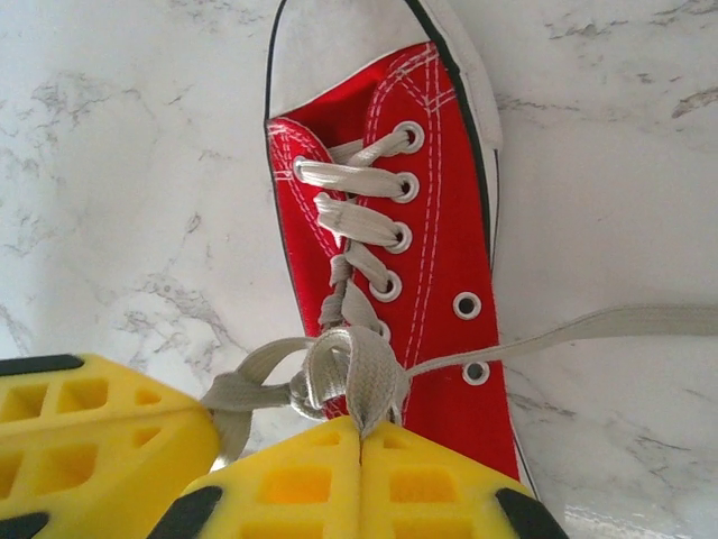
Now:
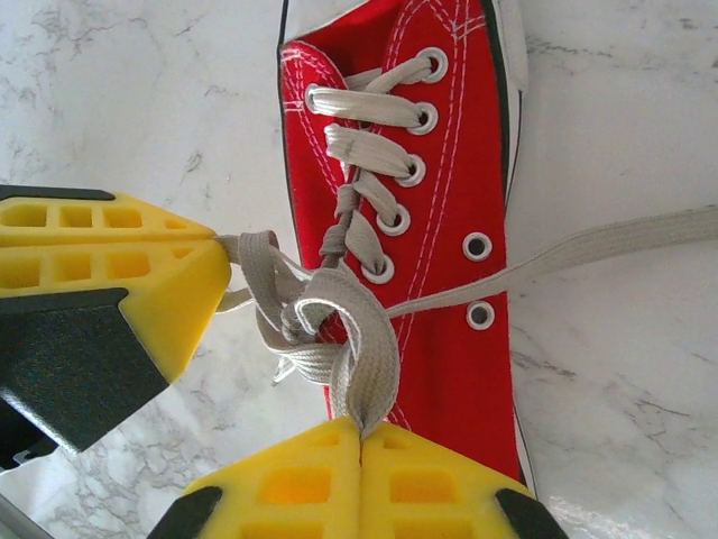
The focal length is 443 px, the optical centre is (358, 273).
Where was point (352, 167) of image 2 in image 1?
[343, 238]
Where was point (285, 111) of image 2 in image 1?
[276, 180]
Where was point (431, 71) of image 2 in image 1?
[409, 142]
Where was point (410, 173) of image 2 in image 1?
[397, 240]
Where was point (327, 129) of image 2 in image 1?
[316, 200]
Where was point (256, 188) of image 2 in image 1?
[254, 246]
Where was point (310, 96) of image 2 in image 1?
[298, 167]
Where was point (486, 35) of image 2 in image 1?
[457, 106]
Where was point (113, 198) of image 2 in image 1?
moved
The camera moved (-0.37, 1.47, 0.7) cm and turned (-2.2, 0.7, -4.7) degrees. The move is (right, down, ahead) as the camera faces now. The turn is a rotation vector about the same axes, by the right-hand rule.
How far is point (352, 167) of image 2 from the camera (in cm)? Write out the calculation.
Match in image 1: (343, 238)
Lens distortion: small
Without the rotation = (343, 238) rotated by (2.2, -0.7, 4.7) degrees = (341, 219)
Shift in y = 219 - 167 = 52 px
Pixels from centre = 219 - 273 = -54 px
Depth = (focal length · move down - pixels from centre · move ahead) / shift = (443 · 1.47 - (-54) · 0.7) / 52 = (651.21 - (-37.8)) / 52 = 689.01 / 52 = 13.3 cm
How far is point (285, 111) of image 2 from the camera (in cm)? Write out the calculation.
Match in image 1: (276, 180)
Lens distortion: small
Without the rotation = (276, 180) rotated by (2.2, -0.7, 4.7) degrees = (278, 155)
Shift in y = 155 - 111 = 44 px
Pixels from centre = 155 - 273 = -118 px
Depth = (focal length · move down - pixels from centre · move ahead) / shift = (443 · 1.47 - (-118) · 0.7) / 44 = (651.21 - (-82.6)) / 44 = 733.81 / 44 = 16.7 cm
